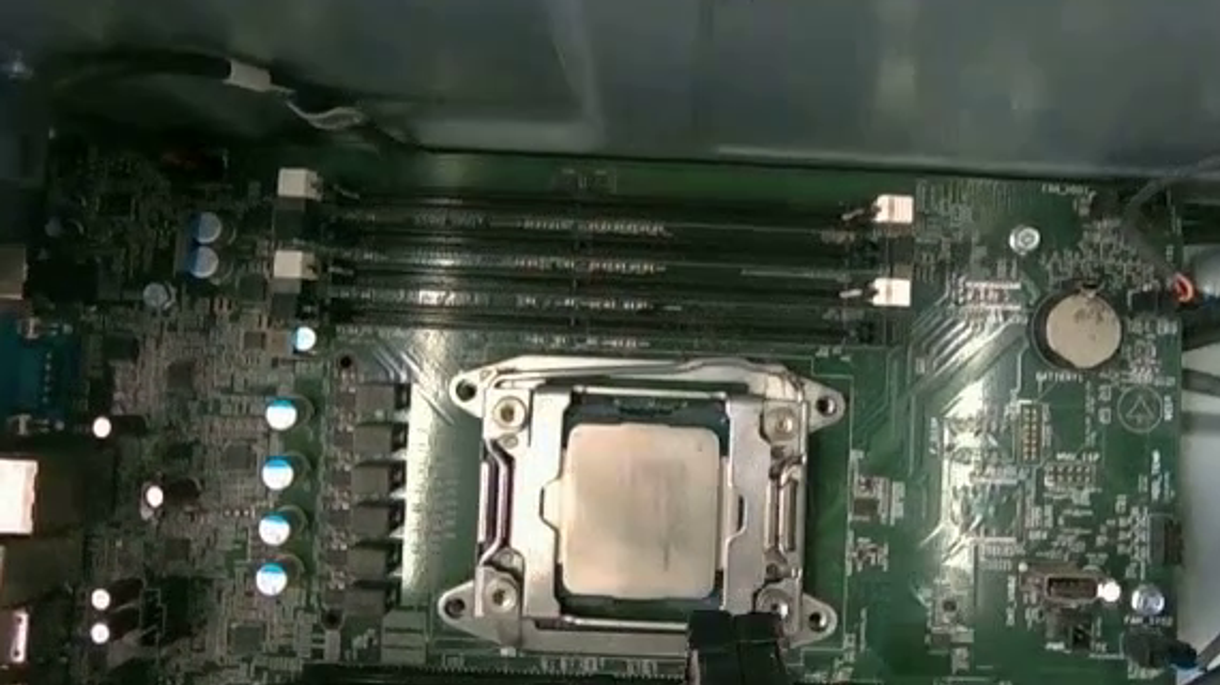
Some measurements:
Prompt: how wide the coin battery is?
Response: Approximately 0.023 meters

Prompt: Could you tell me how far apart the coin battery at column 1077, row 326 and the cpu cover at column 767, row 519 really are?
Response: Approximately 0.095 meters

